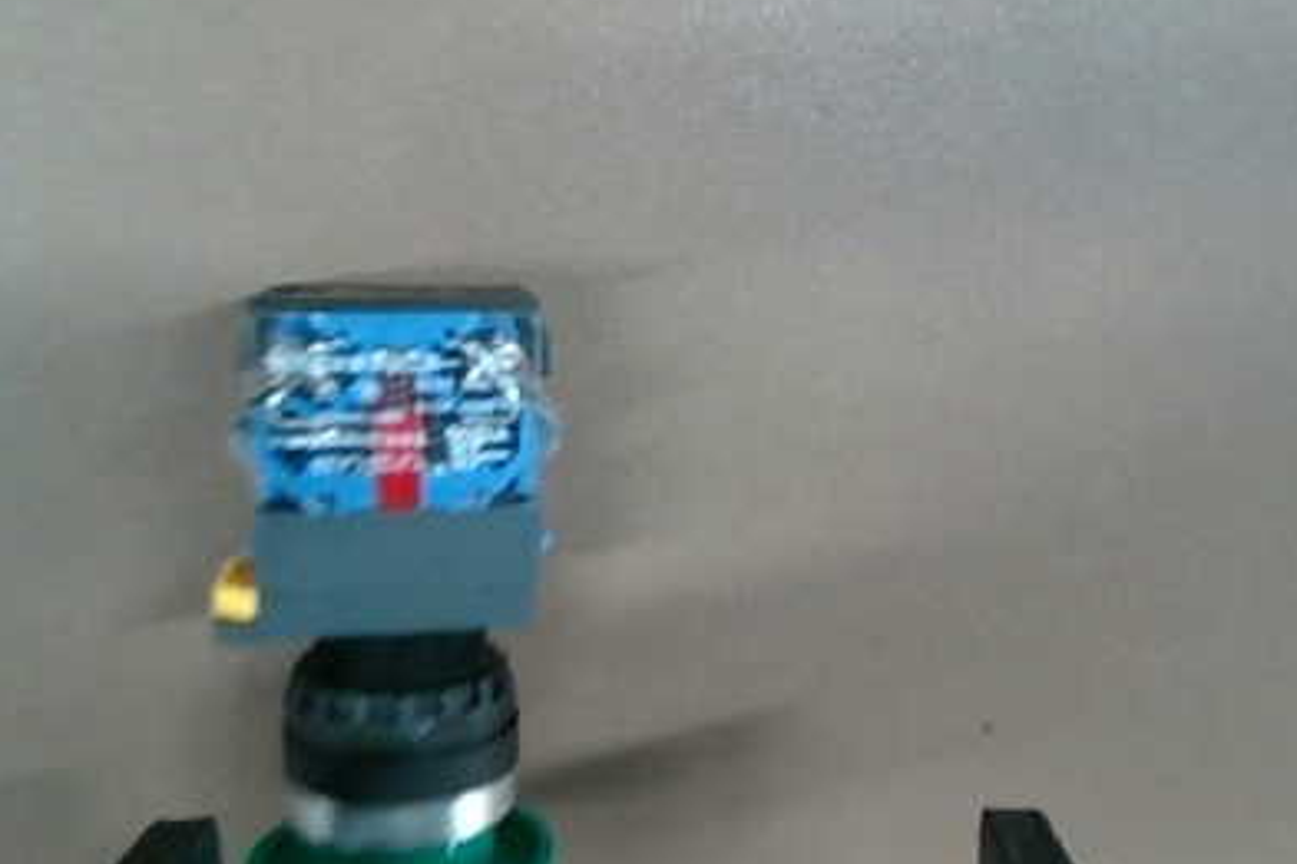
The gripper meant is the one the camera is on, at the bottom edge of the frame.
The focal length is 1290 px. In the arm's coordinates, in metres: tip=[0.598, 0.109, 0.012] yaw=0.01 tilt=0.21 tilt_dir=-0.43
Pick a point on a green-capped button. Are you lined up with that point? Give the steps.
Green-capped button: pixel (395, 594)
Where the gripper would land: (587, 758)
Gap right in the image ≈ -0.025 m
Gap up in the image ≈ 0.037 m
Image right, in the arm's axes = (cos(yaw), sin(yaw)) = (cos(0.01), sin(0.01)) = (1.000, 0.010)
Image up, in the arm's axes = (-sin(yaw), cos(yaw)) = (-0.010, 1.000)
Move = gap right × image right + gap up × image up = -0.025 × (1.000, 0.010) + 0.037 × (-0.010, 1.000) = (-0.025, 0.037) m
New position = tip + move = (0.598, 0.109) + (-0.025, 0.037) = (0.573, 0.146) m
Distance to move = √((-0.025)² + 0.037²) = 0.045 m
Lined up (within 0.02 m)? 0.045 ≥ 0.02, so no
